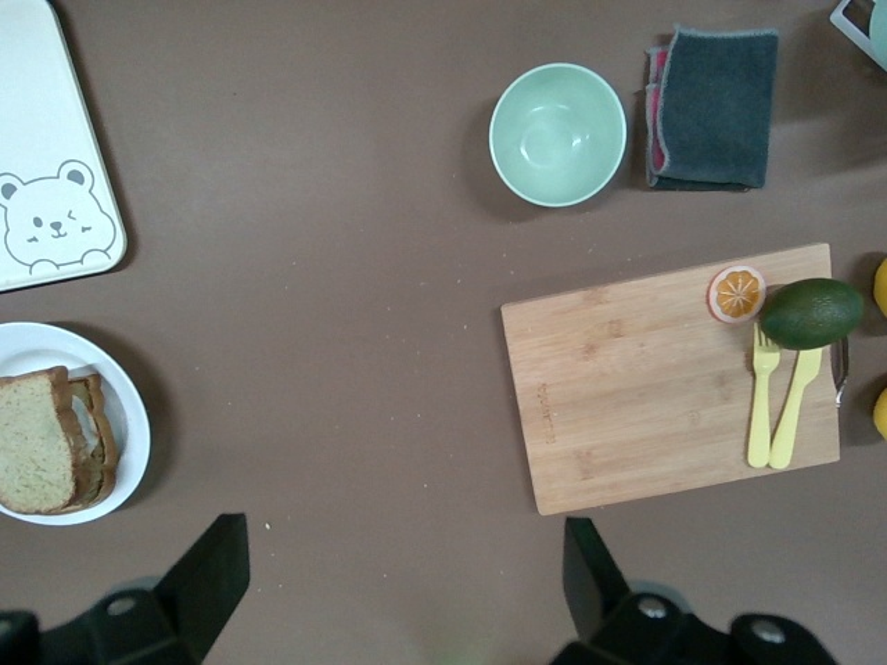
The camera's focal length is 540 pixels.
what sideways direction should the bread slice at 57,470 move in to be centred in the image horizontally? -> right
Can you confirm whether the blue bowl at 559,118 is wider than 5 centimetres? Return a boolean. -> true
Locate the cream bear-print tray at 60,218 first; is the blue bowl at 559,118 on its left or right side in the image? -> right
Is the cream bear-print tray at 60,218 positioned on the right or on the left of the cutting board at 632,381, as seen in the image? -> left
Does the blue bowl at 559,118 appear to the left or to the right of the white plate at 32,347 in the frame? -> right
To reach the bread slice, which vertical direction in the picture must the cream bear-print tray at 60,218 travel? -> down
